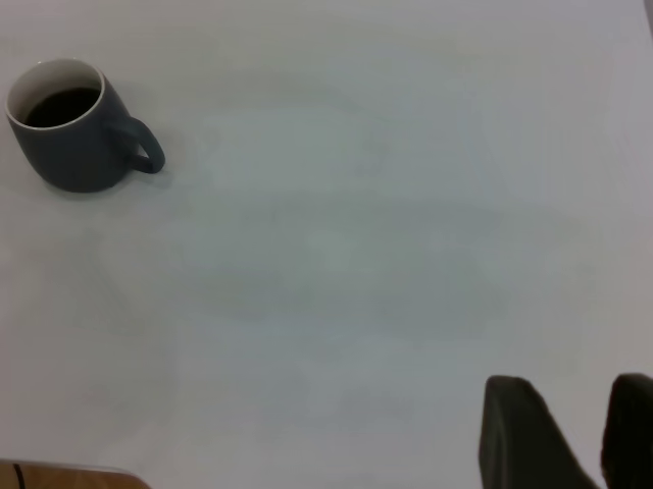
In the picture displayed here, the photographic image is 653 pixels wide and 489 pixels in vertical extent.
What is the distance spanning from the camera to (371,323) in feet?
1.675

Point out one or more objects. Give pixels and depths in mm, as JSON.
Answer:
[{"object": "cup", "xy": [71, 153], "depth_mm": 524}]

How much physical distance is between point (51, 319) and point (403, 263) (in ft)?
0.976

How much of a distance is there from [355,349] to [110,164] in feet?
0.894

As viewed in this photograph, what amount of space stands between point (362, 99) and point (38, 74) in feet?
0.988

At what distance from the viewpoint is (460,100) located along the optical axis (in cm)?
63.3

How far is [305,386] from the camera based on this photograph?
48.5 centimetres

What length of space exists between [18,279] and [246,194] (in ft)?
0.680

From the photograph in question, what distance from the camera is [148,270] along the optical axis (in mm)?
537

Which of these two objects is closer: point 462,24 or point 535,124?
point 535,124

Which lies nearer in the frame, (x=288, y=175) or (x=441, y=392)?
(x=441, y=392)

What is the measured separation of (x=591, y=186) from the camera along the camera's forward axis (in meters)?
0.579

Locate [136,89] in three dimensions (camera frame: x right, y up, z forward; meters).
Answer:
(-0.190, 0.165, 0.642)

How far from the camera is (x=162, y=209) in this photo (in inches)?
22.37

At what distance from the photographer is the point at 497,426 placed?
10.3cm

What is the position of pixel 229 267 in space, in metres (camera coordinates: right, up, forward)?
(-0.080, -0.015, 0.537)

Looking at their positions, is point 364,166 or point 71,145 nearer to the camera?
point 71,145

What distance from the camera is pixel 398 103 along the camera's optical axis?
0.631m
